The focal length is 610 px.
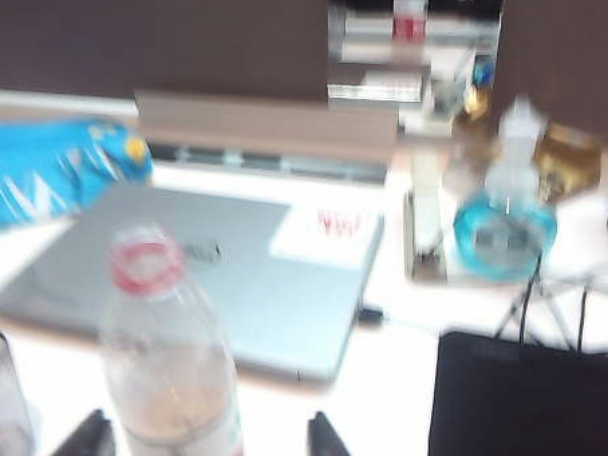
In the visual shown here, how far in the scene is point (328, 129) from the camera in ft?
2.58

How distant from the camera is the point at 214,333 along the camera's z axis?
11.61 inches

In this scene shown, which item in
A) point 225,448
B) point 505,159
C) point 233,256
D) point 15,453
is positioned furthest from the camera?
point 233,256

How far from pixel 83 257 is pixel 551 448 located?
1.417 feet

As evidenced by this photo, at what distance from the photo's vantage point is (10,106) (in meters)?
0.93

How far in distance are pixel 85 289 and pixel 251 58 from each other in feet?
1.32

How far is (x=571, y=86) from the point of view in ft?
2.35

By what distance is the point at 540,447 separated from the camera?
430 millimetres

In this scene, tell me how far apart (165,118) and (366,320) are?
1.526 ft

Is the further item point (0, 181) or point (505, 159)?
point (0, 181)

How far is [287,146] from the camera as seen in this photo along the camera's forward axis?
2.661ft

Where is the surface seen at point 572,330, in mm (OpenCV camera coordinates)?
(220, 84, 522)

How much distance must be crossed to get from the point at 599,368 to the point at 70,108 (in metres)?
0.77

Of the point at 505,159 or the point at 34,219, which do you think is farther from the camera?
the point at 34,219

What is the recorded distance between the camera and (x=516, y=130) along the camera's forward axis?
507 millimetres

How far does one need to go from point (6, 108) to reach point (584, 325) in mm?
844

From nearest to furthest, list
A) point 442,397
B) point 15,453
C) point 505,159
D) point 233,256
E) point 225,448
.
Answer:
1. point 225,448
2. point 15,453
3. point 442,397
4. point 505,159
5. point 233,256

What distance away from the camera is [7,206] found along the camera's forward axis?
68.4 cm

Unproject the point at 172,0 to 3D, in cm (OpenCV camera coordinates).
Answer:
(-17.5, -30.2, 78.7)

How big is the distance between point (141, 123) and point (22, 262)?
0.31 metres

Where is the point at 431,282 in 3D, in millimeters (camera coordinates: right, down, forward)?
(118, 51, 576)

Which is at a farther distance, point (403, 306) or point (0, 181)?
point (0, 181)

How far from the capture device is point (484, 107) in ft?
2.50
